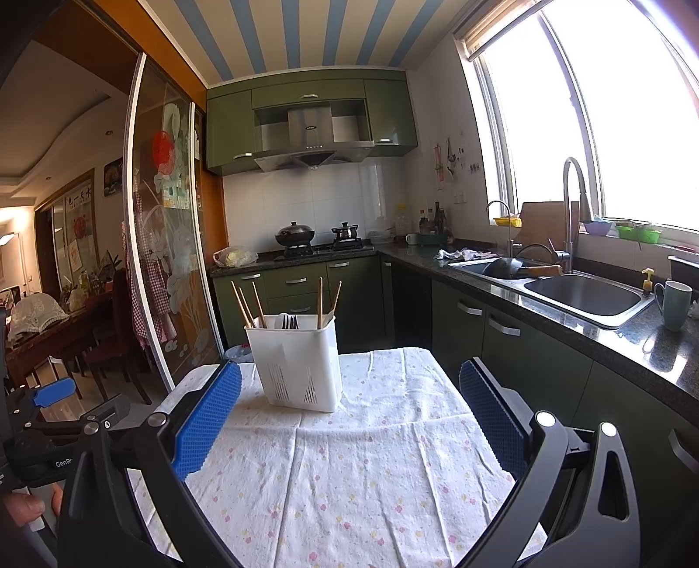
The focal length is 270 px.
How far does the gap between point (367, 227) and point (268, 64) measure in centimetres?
175.0

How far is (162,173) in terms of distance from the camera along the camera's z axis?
46.94 inches

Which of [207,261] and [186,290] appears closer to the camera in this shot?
[186,290]

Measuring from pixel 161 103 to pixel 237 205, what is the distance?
129.0 centimetres

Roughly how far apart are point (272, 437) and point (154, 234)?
1.295 m

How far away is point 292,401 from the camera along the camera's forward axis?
0.437 metres

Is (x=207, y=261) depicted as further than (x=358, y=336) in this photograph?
No

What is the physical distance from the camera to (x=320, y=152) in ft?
6.214

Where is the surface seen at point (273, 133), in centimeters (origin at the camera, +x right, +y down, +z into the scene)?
(-69.0, -146.1, 215.7)

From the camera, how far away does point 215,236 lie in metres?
2.047

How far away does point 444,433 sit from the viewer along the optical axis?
338 mm

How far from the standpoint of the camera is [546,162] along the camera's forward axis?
1012 millimetres

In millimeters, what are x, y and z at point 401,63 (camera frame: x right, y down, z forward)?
(471, -1954, 1691)

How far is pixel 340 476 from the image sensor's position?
28.9 centimetres

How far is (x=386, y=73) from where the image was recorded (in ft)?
5.878

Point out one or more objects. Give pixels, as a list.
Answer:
- mug [675,304]
- steel sink [586,295]

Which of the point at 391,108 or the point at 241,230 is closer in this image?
the point at 391,108

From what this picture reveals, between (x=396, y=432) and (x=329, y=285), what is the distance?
1.668 m
